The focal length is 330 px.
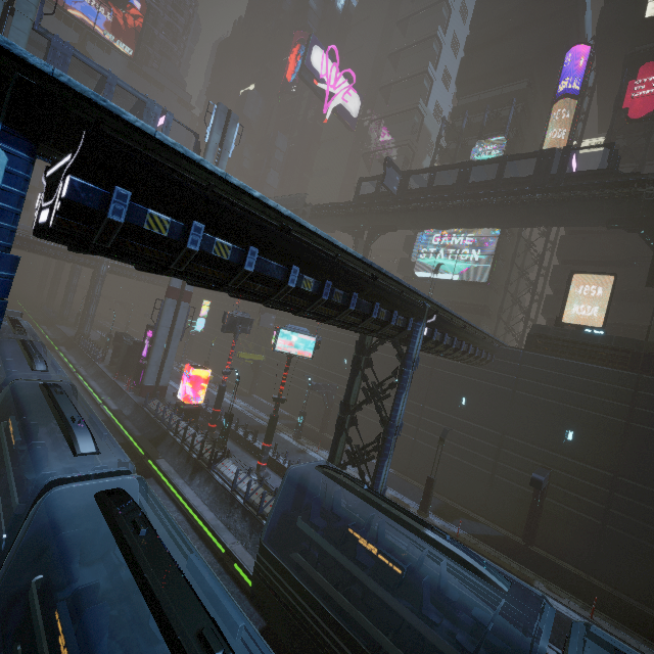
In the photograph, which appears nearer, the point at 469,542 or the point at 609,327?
the point at 469,542

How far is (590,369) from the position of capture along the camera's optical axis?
66.7 feet

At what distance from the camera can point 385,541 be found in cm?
1084

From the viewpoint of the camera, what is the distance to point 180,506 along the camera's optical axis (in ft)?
55.7

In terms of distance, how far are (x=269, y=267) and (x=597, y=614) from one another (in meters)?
22.1

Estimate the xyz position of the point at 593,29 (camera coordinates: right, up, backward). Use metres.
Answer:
(61.97, 69.35, -76.12)

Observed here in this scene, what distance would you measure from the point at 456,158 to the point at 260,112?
58918 mm

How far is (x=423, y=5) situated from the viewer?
2128 inches

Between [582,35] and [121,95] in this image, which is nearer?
[582,35]

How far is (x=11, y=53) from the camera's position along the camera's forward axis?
4012mm

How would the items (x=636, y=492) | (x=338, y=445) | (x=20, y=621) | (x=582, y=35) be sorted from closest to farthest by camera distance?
1. (x=20, y=621)
2. (x=338, y=445)
3. (x=636, y=492)
4. (x=582, y=35)

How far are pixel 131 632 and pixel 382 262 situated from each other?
4814 cm

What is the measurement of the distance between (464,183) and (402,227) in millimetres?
9015

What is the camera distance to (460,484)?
24078 mm

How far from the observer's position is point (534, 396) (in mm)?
21922

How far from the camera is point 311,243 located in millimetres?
8500

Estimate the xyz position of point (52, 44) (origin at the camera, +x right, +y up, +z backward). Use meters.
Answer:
(-18.22, 18.77, -21.72)

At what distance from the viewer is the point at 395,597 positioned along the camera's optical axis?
8.93 metres

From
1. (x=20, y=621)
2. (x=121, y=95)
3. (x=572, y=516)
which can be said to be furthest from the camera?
(x=121, y=95)

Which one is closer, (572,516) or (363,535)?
(363,535)

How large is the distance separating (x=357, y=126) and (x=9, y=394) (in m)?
63.0

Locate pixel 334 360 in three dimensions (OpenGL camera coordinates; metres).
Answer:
(0.79, -3.42, -33.66)

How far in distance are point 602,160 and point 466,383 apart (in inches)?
965
